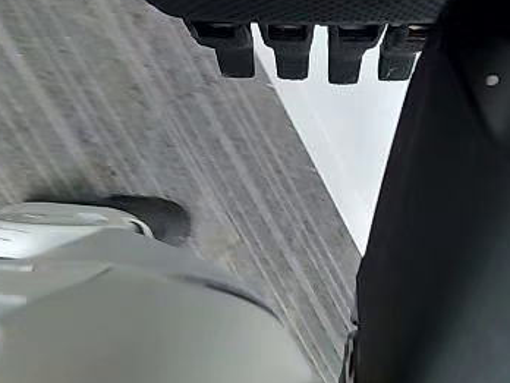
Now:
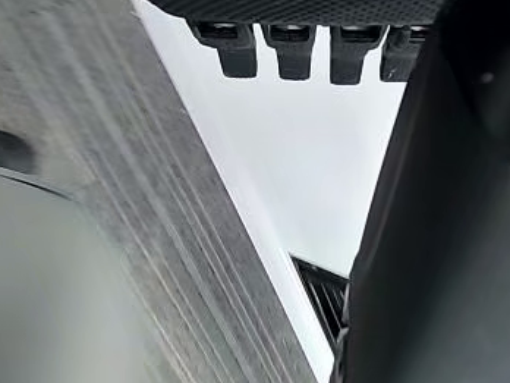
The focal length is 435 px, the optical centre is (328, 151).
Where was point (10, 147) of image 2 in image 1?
[171, 213]
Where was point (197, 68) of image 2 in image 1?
[327, 131]
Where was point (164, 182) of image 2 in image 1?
[298, 239]
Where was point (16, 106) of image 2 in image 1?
[176, 177]
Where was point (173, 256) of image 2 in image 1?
[309, 311]
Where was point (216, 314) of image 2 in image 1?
hidden
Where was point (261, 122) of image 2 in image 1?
hidden
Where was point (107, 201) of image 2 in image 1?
[250, 259]
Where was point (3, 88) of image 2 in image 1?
[166, 162]
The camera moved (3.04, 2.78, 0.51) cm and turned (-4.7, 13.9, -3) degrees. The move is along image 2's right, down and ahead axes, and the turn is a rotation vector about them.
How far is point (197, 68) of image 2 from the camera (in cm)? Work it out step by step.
In image 1: (327, 131)
Lens distortion: small
With the camera's turn undone = (327, 131) rotated by (4.7, -13.9, 3) degrees = (221, 91)
Disparity in x = 221 - 197 = 24 px
Pixels from centre = 221 - 328 = -107 px
Depth = (focal length * move right - pixels from centre * move ahead) / disparity = (435 * 3.04 - (-107) * 0.51) / 24 = (1322.4 - (-54.57)) / 24 = 1376.97 / 24 = 57.4 cm
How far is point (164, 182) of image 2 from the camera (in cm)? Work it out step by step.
In image 1: (298, 239)
Lens distortion: small
With the camera's turn undone = (298, 239) rotated by (4.7, -13.9, 3) degrees = (185, 201)
Disparity in x = 185 - 164 = 21 px
Pixels from centre = 185 - 328 = -143 px
Depth = (focal length * move right - pixels from centre * move ahead) / disparity = (435 * 3.04 - (-143) * 0.51) / 21 = (1322.4 - (-72.93)) / 21 = 1395.33 / 21 = 66.4 cm
